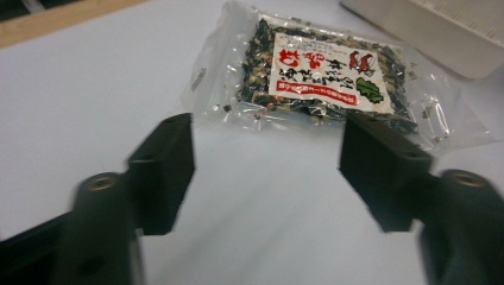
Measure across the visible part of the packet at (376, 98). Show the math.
Actual size ≈ 30.5 cm
Edge pixels: (200, 55), (482, 125)
Apparent size = √((482 − 200)² + (125 − 55)²) = 291 px
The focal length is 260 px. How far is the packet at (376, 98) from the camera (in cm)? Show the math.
Depth = focal length × actual size ÷ apparent size = 260 × 30.5 ÷ 291 = 27.3 cm
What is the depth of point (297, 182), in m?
0.209
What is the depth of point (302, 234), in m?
0.186
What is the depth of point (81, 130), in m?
0.210
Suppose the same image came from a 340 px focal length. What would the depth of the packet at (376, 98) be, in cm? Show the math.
Depth = focal length × actual size ÷ apparent size = 340 × 30.5 ÷ 291 = 35.6 cm
